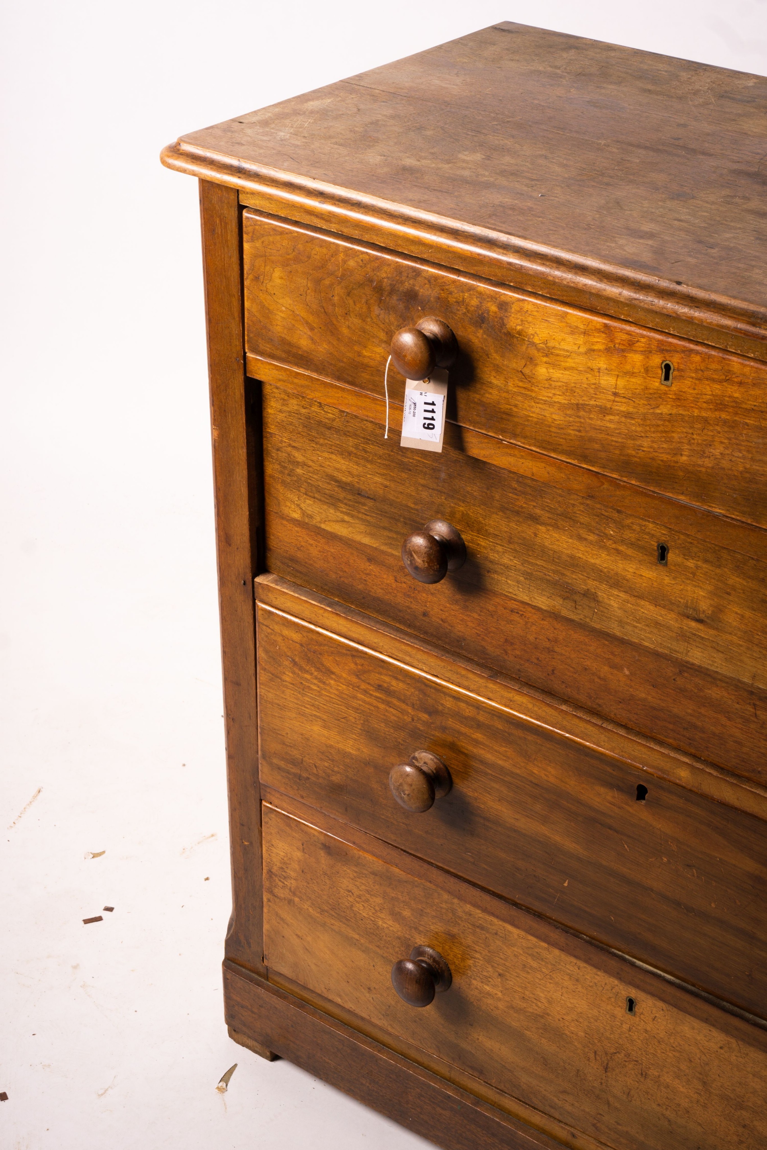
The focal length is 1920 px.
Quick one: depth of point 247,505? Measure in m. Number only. 1.72
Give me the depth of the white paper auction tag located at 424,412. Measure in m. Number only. 1.54
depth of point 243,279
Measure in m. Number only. 1.60
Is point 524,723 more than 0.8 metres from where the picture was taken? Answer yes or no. yes
